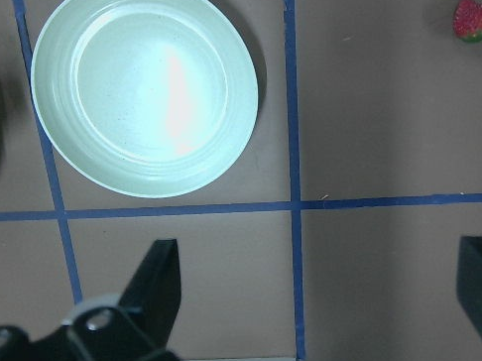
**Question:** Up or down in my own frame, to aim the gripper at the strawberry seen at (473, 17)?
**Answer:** Up.

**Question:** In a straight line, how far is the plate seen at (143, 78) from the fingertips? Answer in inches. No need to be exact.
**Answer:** 12 in.

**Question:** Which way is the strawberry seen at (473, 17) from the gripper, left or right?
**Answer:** Right.

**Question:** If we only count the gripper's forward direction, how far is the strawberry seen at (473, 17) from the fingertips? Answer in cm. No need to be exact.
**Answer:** 25 cm.

